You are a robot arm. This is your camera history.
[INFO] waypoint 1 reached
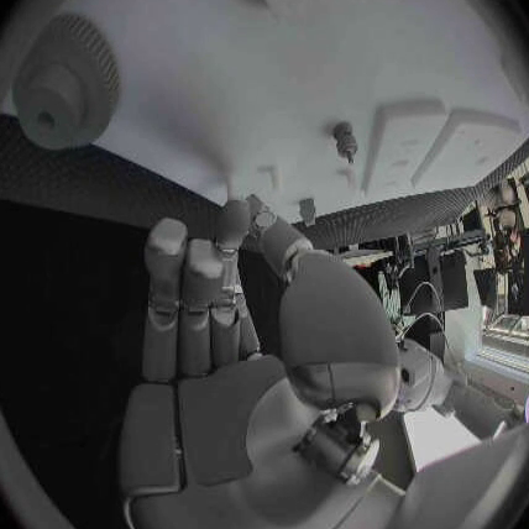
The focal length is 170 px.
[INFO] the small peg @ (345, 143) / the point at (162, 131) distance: 11.2 cm
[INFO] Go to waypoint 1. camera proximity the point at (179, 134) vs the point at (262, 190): the point at (179, 134)
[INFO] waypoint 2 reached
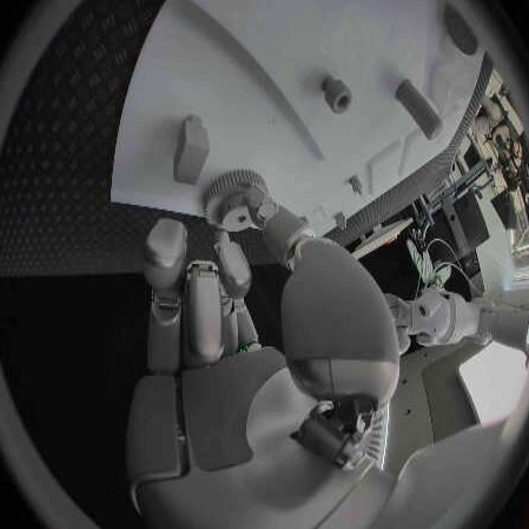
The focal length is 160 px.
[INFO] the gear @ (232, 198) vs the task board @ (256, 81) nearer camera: the task board
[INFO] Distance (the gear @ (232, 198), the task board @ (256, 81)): 7.2 cm
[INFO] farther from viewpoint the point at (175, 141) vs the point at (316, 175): the point at (316, 175)
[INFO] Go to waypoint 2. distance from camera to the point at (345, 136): 10.1 cm
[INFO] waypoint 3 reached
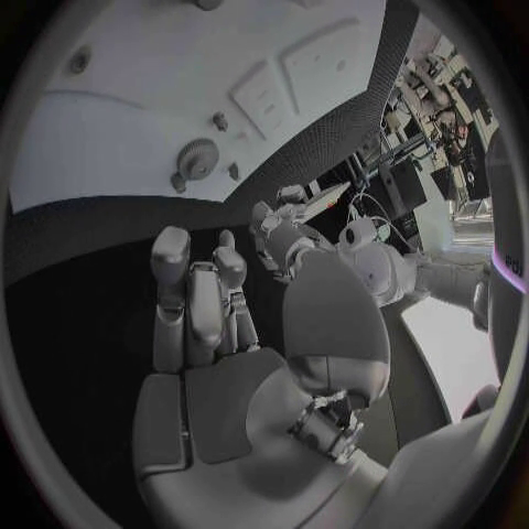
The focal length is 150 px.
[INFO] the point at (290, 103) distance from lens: 16.2 cm
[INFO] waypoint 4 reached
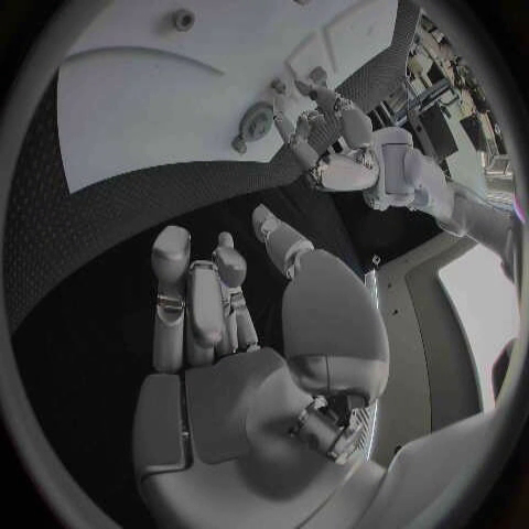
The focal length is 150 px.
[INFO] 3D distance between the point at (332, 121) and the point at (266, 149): 26.1 cm
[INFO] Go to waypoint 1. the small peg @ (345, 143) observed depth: 8.7 cm
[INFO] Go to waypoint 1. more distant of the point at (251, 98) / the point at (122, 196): the point at (122, 196)
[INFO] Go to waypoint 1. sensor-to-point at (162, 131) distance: 7.5 cm
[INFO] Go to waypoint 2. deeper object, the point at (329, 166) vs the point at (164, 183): the point at (329, 166)
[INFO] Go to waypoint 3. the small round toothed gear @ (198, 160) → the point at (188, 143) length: 2.3 cm
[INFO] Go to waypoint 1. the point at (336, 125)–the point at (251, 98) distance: 5.8 cm
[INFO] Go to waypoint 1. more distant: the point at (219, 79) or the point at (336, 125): the point at (336, 125)
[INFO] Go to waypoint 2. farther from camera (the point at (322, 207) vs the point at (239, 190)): the point at (322, 207)
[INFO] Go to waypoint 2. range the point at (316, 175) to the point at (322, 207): 7.6 cm
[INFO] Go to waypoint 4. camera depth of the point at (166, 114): 9.8 cm
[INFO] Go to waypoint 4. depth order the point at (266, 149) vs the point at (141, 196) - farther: the point at (266, 149)
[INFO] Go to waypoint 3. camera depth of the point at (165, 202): 22.3 cm
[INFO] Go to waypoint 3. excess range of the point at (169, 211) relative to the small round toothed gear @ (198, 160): 8.6 cm
